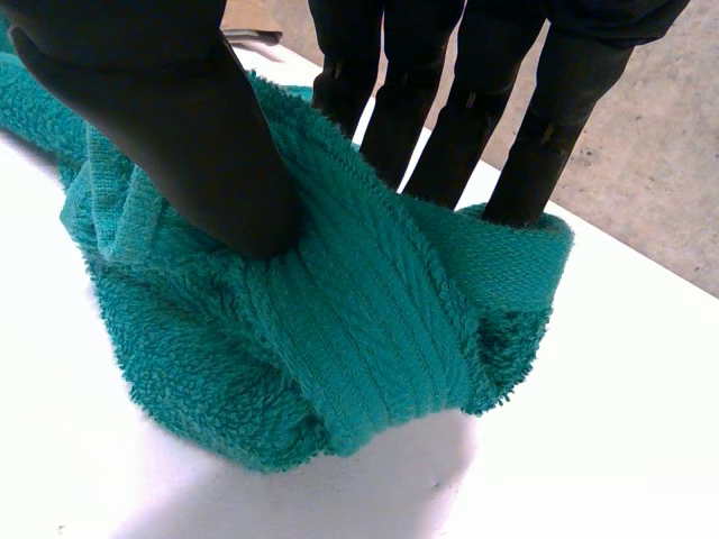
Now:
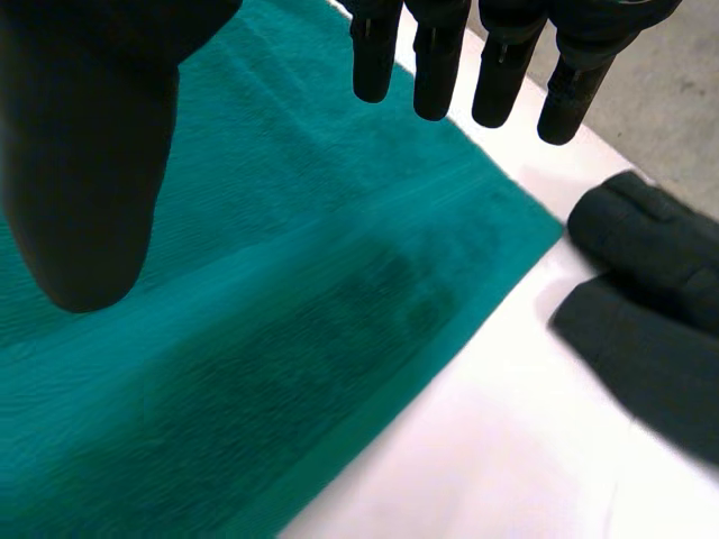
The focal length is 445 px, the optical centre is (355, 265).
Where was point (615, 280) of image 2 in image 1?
out of view
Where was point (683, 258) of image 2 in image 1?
out of view
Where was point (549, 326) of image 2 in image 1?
out of view
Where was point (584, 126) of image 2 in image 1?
[653, 262]
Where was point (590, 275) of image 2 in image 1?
out of view
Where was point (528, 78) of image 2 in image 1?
[577, 216]
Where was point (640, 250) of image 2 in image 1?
out of view
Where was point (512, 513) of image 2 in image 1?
out of view
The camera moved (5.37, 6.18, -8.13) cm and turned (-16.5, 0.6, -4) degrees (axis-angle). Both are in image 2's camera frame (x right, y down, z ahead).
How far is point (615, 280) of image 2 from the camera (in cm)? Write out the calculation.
Same point in image 1: out of view, so can't triangulate
Depth by eye ≈ 33.7 cm
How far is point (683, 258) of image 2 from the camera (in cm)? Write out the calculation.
Same point in image 1: out of view, so can't triangulate
Depth by eye ≈ 29.6 cm
